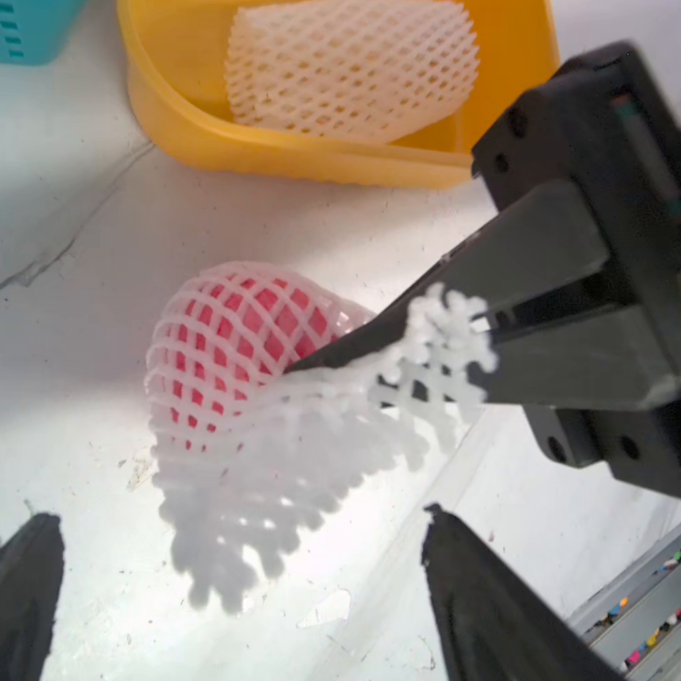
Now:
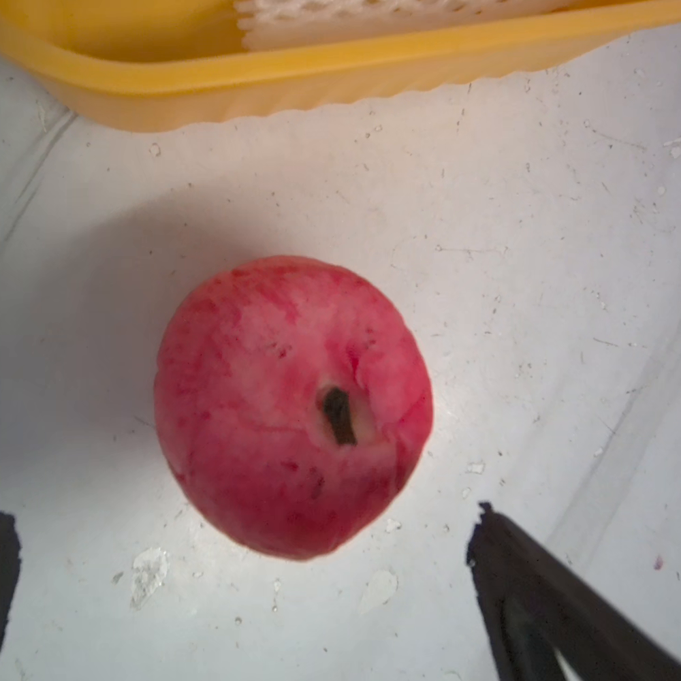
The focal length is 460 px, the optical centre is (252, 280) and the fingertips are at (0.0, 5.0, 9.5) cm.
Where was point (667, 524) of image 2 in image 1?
[498, 509]
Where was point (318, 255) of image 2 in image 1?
[291, 268]
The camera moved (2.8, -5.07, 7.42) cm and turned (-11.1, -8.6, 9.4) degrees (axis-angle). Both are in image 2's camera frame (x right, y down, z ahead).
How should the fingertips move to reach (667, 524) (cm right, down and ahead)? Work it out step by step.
In image 1: (498, 509)
Lens distortion: small
With the camera's turn undone = (498, 509) rotated by (11.1, 8.6, -9.4) degrees = (603, 375)
Shift in y = 375 - 524 = -149 px
Pixels from centre = 375 - 280 = 95 px
Depth = (focal length × move down - pixels from centre × move ahead) / shift = (460 × (-5.07) - 95 × 7.42) / (-149) = (-2332.2 - 704.9) / (-149) = -3037.1 / (-149) = 20.4 cm
Right of the camera ≈ 18.5 cm
Down from the camera ≈ 10.2 cm
From the fingertips = (right, down, depth) - fingertips = (18.5, 10.2, 20.4) - (0.0, 5.0, 9.5) = (18.5, 5.2, 10.9) cm
Between the fingers? no
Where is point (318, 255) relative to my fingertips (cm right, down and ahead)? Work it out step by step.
In image 1: (291, 268)
Lens distortion: small
With the camera's turn undone = (291, 268) rotated by (11.1, 8.6, -9.4) degrees = (354, 164)
Shift in y = 164 - 255 = -91 px
Pixels from centre = 164 - 280 = -116 px
Depth = (focal length × move down - pixels from centre × move ahead) / shift = (460 × (-5.07) - (-116) × 7.42) / (-91) = (-2332.2 - (-860.72)) / (-91) = -1471.48 / (-91) = 16.2 cm
Right of the camera = (x - centre x) × depth / focal length = (318 - 252) × 16.2 / 460 = 2.3 cm
Down from the camera = (y - centre y) × depth / focal length = (255 - 280) × 16.2 / 460 = -0.9 cm
From the fingertips = (right, down, depth) - fingertips = (2.3, -0.9, 16.2) - (0.0, 5.0, 9.5) = (2.3, -5.9, 6.7) cm
Between the fingers? no
